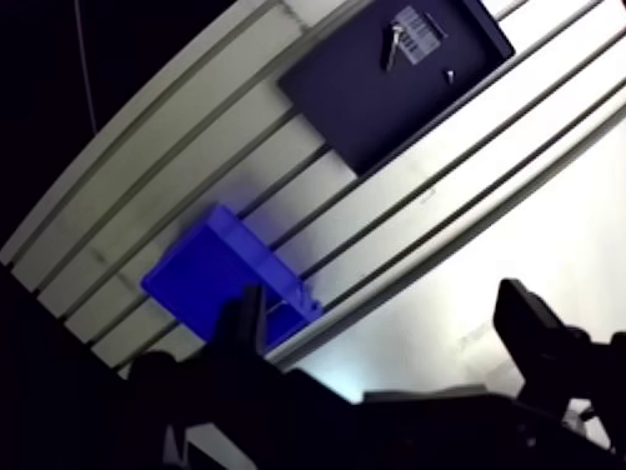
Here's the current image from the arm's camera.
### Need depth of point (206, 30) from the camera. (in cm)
Around 44.0 cm.

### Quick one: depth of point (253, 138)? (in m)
Depth: 0.485 m.

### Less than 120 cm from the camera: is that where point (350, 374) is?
yes

